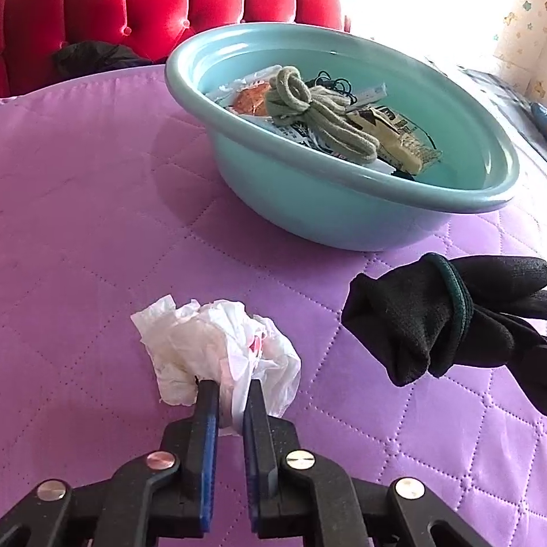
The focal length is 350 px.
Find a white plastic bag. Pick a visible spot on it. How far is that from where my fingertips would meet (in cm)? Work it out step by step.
Where the fingertips would meet: pixel (225, 392), depth ≈ 13.1 cm
White plastic bag: pixel (218, 342), depth ≈ 12.1 cm
Ahead = object depth - fingertip depth = 12.1 - 13.1 = -1.0 cm
Right of the fingertips ≈ -0.2 cm
Down from the fingertips ≈ -2.0 cm
Distance = √(ahead² + right² + down²) = √((-1.0)² + (-0.2)² + (-2.0)²) = 2.2 cm
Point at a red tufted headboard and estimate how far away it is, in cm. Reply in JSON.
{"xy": [147, 7], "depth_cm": 74.7}
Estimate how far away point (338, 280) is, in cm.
22.6
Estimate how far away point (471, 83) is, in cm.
106.4
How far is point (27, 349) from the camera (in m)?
0.18
